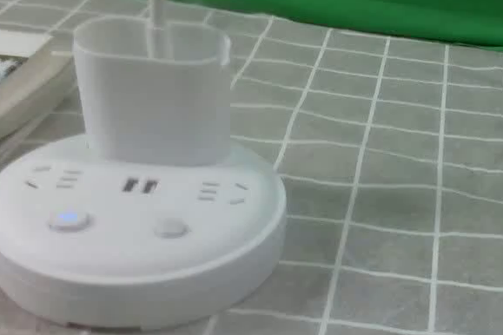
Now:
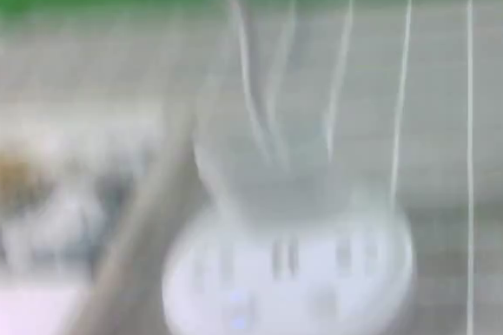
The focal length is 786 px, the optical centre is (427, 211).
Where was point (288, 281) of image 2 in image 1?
[139, 201]
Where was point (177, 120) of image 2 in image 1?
[56, 58]
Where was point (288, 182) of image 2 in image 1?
[167, 97]
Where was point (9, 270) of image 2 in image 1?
out of view
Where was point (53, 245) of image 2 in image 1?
out of view
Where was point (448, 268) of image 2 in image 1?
[318, 241]
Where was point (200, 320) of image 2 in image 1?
[23, 218]
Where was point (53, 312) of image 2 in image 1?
out of view
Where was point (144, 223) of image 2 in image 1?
out of view
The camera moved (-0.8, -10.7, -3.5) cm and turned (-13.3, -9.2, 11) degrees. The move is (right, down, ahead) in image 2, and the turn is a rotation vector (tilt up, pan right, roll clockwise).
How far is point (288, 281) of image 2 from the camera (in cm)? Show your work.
Same point in image 1: (139, 201)
Lens distortion: small
Corrected for the turn = (139, 201) rotated by (13.3, 9.2, -11) degrees = (256, 63)
Parallax in y = 63 − 281 = -218 px
Pixels from centre = 63 − 211 = -148 px
Depth = (focal length × move down − pixels from centre × move ahead) / parallax = (786 × (-10.7) − (-148) × (-3.5)) / (-218) = (-8410.2 − 518) / (-218) = -8928.2 / (-218) = 41.0 cm
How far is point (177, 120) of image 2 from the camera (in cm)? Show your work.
Same point in image 1: (56, 58)
Lens distortion: small
Corrected for the turn = (56, 58) rotated by (13.3, 9.2, -11) degrees = (143, -62)
Parallax in y = -62 − 120 = -182 px
Pixels from centre = -62 − 211 = -273 px
Depth = (focal length × move down − pixels from centre × move ahead) / parallax = (786 × (-10.7) − (-273) × (-3.5)) / (-182) = (-8410.2 − 955.5) / (-182) = -9365.7 / (-182) = 51.5 cm
